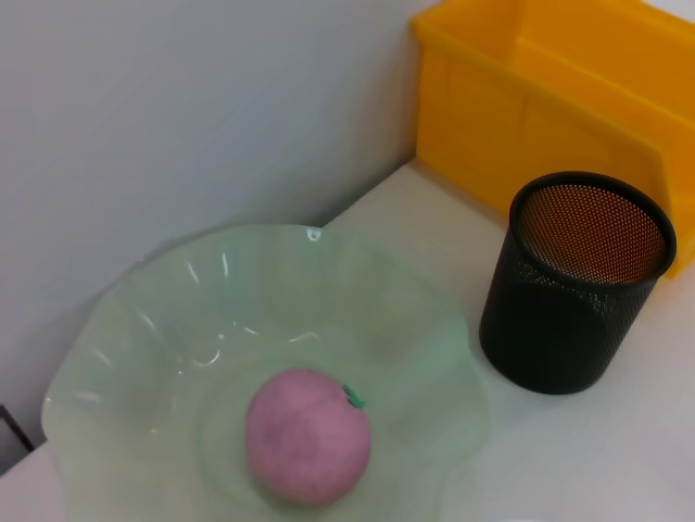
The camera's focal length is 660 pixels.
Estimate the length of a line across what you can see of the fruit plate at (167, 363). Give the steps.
Physical size ≈ 21.1 cm
Opposite edges: (58, 373), (475, 373)
Size in pixels = 475 - 58 = 417 px
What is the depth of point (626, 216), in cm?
36.7
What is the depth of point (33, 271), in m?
0.333
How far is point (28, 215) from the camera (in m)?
0.313
